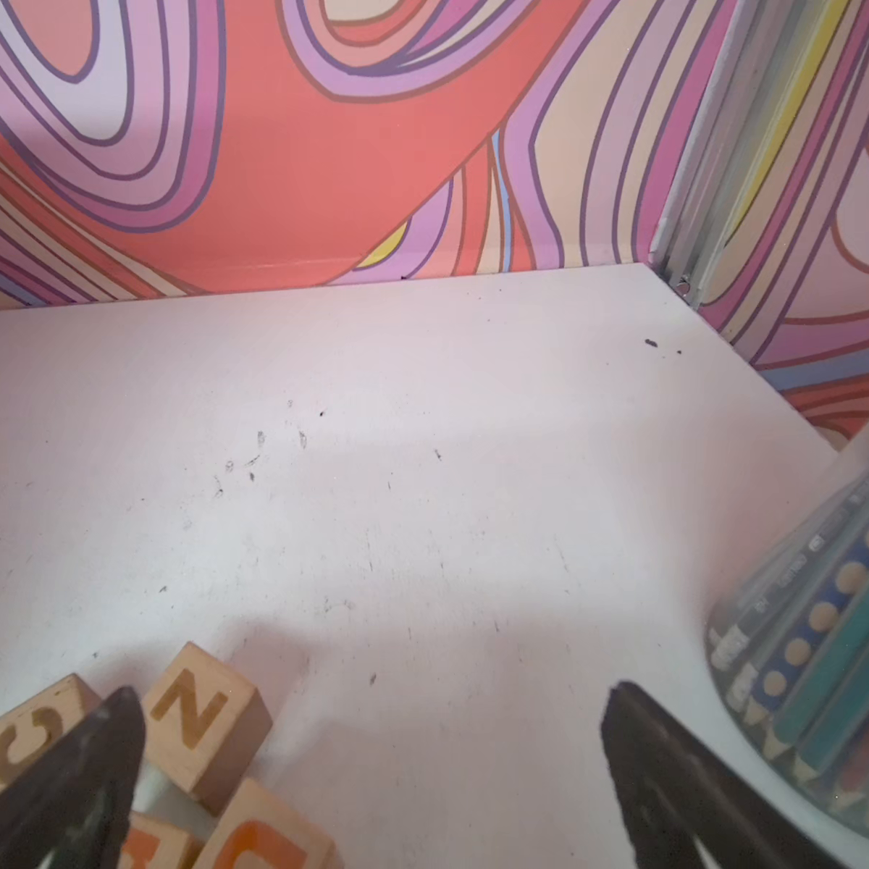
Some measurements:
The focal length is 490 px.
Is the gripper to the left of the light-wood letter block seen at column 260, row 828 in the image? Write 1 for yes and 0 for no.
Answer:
0
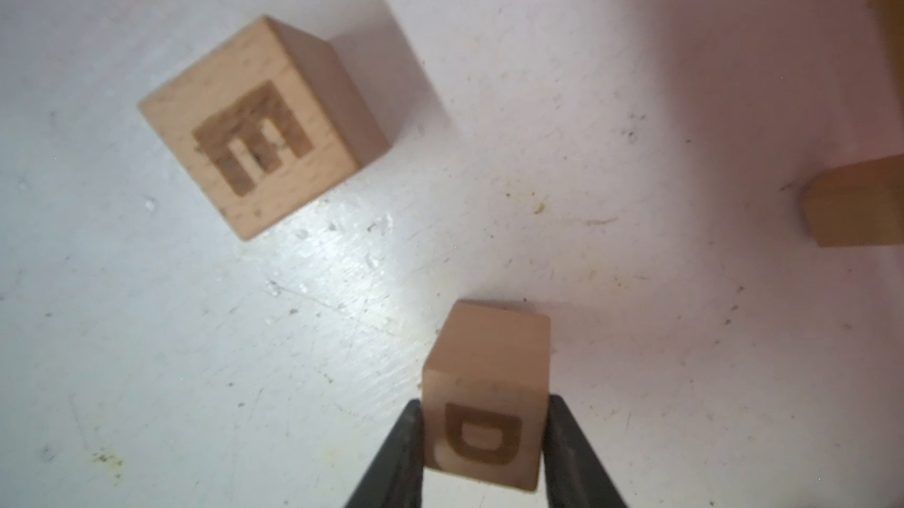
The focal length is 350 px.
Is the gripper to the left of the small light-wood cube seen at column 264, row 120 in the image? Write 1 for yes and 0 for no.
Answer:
0
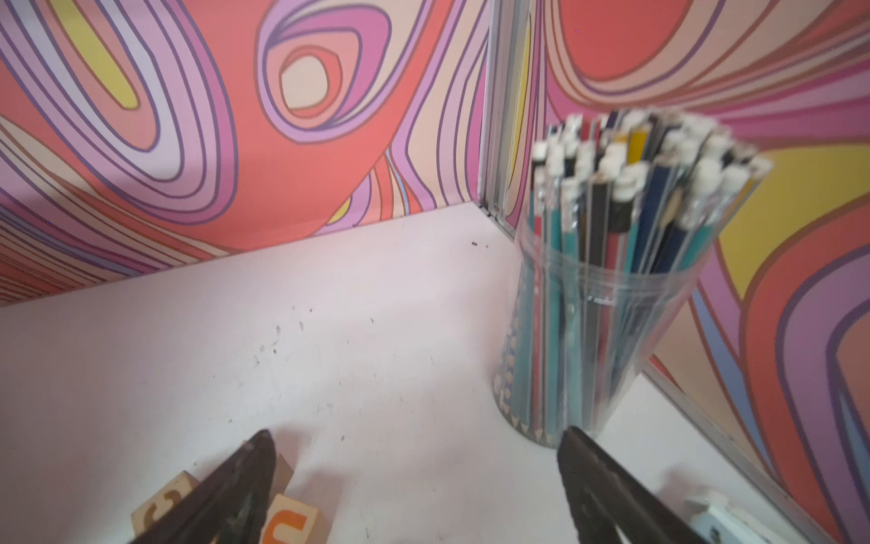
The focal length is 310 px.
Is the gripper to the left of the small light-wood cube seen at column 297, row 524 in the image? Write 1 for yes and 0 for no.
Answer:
0
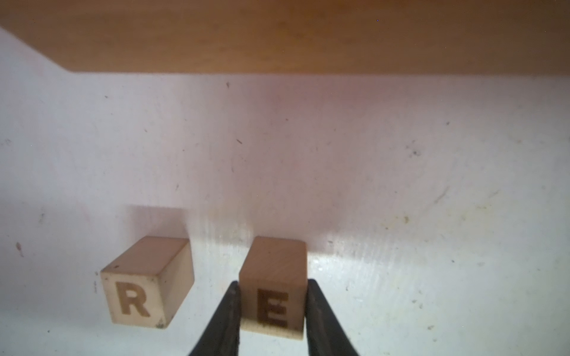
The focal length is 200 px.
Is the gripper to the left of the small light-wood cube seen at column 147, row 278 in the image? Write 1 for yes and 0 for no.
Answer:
0
